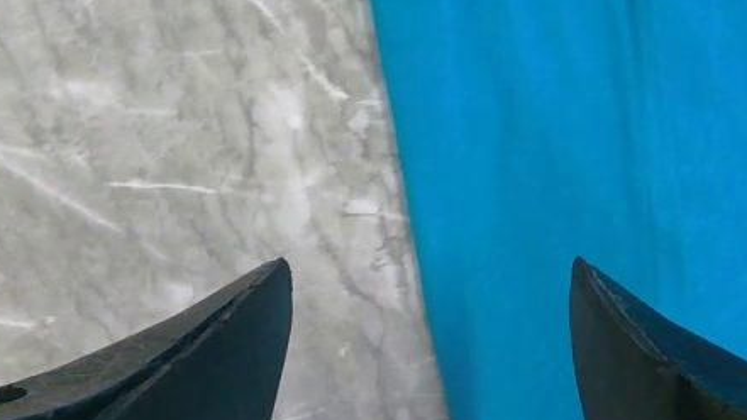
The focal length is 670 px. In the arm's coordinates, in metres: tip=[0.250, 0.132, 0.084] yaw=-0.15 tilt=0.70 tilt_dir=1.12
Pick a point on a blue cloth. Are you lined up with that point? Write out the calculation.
Blue cloth: at (676, 55)
Where the gripper would land if lowered straight down: (380, 204)
Error right in the image: about 0.104 m
Error up in the image: about 0.049 m
Image right, in the arm's axes = (cos(yaw), sin(yaw)) = (cos(-0.15), sin(-0.15)) = (0.989, -0.149)
Image up, in the arm's axes = (-sin(yaw), cos(yaw)) = (0.149, 0.989)
Move = error right * image right + error up * image up = 0.104 * (0.989, -0.149) + 0.049 * (0.149, 0.989) = (0.110, 0.033) m
Goal = tip + move = (0.250, 0.132) + (0.110, 0.033) = (0.360, 0.165) m
Length of the move = sqrt(0.110^2 + 0.033^2) = 0.115 m
Lined up (within 0.02 m)? 0.115 >= 0.02, so no
